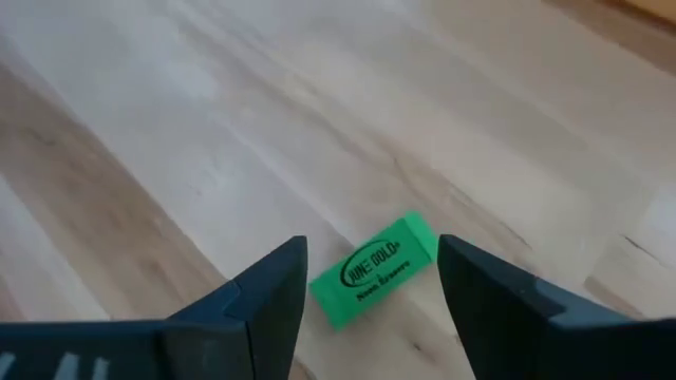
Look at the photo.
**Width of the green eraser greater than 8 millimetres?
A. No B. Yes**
B

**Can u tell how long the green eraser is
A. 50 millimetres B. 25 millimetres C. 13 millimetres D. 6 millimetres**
A

